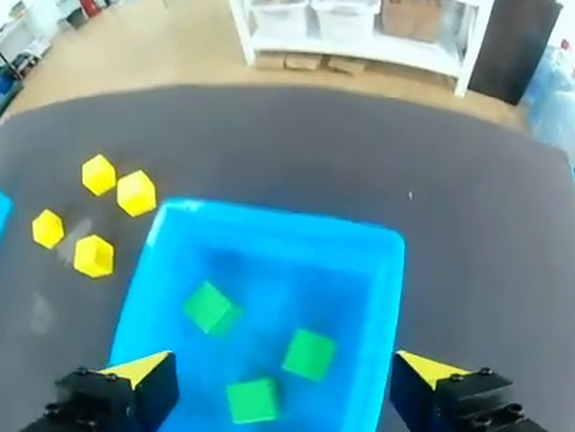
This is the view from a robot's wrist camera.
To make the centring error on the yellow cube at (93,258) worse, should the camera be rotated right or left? right
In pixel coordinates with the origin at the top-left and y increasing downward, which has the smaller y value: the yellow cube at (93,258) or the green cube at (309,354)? the yellow cube
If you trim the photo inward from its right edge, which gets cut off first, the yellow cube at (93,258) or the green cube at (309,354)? the green cube
